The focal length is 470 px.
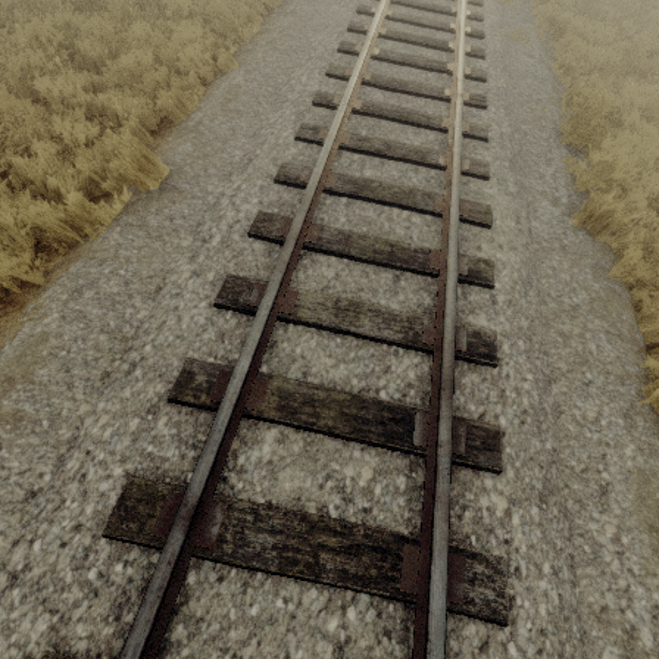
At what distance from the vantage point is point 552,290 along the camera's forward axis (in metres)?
4.98

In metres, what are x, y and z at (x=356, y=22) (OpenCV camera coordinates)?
(0.51, -5.53, 8.85)

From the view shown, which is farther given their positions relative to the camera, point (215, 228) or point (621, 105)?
point (621, 105)

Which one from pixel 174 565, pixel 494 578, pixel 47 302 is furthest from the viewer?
pixel 47 302

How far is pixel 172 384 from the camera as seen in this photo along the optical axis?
3.59 metres

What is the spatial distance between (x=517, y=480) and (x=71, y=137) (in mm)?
6421

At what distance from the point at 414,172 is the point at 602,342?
2.94 m

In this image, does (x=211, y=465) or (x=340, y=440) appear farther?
(x=340, y=440)

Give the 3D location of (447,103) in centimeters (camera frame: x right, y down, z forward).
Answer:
(180, -338, 725)

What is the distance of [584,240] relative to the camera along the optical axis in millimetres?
5657

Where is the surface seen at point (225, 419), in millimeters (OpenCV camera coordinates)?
(-700, 622, 3185)

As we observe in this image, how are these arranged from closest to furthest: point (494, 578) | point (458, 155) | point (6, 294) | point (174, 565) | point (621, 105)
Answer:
point (174, 565), point (494, 578), point (6, 294), point (458, 155), point (621, 105)

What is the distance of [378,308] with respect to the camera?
4.26 metres

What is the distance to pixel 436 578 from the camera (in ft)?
8.69

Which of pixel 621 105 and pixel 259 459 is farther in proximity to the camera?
pixel 621 105

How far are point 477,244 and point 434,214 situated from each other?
23.9 inches

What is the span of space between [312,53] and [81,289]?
5.92 meters

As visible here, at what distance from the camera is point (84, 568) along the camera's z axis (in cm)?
272

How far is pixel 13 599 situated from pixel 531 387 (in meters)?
3.91

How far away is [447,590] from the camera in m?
2.76

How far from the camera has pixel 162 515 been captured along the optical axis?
2898 mm

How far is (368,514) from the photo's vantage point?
3092mm

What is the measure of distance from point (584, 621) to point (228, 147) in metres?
6.00
